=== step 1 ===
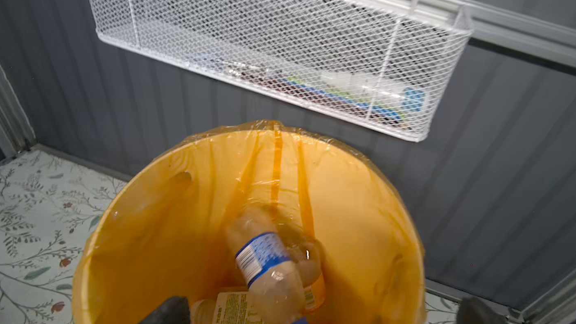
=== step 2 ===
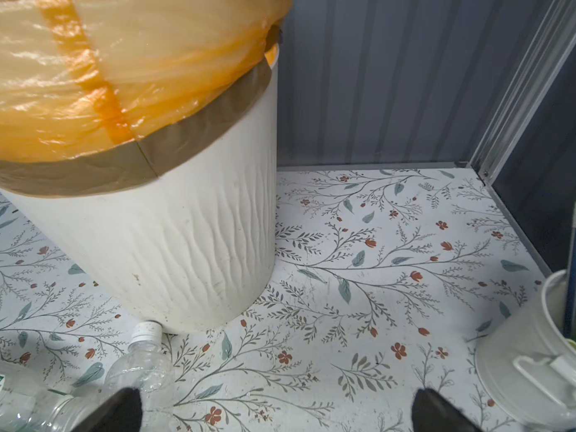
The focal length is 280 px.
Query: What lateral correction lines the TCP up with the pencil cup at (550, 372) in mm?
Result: Maybe 208mm right.
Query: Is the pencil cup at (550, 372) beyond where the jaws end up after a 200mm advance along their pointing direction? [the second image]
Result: No.
